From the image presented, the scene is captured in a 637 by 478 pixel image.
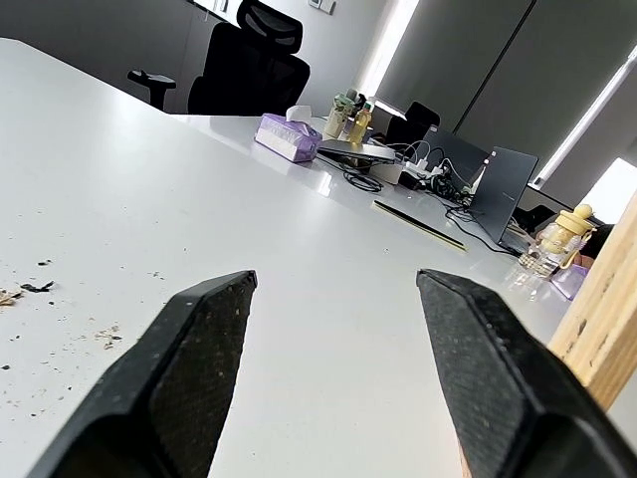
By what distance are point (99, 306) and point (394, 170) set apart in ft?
2.726

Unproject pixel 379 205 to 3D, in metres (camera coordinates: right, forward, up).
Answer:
(0.104, 0.622, 0.110)

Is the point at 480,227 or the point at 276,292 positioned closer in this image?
the point at 276,292

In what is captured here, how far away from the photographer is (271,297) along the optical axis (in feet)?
0.773

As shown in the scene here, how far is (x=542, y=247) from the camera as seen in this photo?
71.1 centimetres

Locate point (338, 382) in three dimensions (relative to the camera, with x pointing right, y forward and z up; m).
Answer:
(0.006, 0.194, -0.080)

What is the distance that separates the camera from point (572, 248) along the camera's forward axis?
0.692 meters

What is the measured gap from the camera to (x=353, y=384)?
0.652 feet

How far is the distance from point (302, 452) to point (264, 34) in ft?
5.797

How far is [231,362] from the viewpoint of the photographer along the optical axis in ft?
0.268

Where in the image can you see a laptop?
(502, 190)

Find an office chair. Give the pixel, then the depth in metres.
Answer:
(250,64), 1.480 metres

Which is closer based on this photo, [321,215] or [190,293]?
[190,293]

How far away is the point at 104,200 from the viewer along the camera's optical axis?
0.242 meters

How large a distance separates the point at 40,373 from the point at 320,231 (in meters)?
0.293

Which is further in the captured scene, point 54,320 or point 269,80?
point 269,80

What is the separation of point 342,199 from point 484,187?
68.2cm

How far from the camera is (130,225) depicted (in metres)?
0.232

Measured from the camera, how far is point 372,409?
18.8 centimetres
